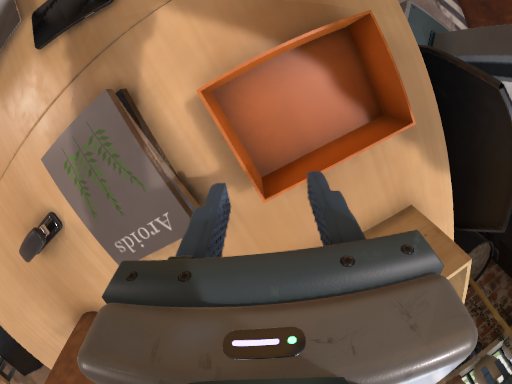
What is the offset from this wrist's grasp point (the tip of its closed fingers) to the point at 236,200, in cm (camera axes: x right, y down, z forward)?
(-3.4, 1.3, 16.3)

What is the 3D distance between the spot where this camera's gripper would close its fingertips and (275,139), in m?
0.144

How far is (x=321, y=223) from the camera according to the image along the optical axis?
11.9cm

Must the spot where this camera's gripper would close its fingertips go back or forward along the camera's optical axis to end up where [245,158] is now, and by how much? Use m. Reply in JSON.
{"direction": "forward", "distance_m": 0.099}

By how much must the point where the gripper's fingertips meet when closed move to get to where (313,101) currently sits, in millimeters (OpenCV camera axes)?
(61, -108, 111)

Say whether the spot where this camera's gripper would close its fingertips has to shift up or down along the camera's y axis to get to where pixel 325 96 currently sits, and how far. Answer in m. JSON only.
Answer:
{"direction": "up", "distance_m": 0.114}

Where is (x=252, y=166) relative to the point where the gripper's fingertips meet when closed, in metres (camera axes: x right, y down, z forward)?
(-0.012, -0.029, 0.121)

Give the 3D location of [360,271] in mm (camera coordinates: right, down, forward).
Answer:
(30, 23, 63)

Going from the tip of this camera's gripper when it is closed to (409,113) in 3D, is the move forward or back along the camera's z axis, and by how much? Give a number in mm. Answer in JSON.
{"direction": "forward", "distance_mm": 55}

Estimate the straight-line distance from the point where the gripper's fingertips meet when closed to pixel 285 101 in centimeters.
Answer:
15.6

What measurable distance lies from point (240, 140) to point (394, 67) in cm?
19.5

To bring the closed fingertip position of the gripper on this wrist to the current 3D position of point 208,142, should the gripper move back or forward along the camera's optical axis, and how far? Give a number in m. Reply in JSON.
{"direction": "forward", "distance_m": 0.130}

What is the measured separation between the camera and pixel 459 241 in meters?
1.048

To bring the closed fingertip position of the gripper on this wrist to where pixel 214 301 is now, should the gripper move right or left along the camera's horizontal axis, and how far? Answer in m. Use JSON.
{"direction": "left", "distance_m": 0.019}

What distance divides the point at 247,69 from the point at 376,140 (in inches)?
6.17

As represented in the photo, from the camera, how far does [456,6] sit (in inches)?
28.71

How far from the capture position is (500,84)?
18.2 centimetres

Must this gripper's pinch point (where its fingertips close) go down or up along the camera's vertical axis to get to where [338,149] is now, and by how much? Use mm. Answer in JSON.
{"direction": "up", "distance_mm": 47}

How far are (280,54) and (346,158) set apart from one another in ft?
0.464

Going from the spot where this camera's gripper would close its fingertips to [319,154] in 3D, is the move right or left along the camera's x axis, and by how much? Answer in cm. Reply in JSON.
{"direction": "right", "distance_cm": 6.7}
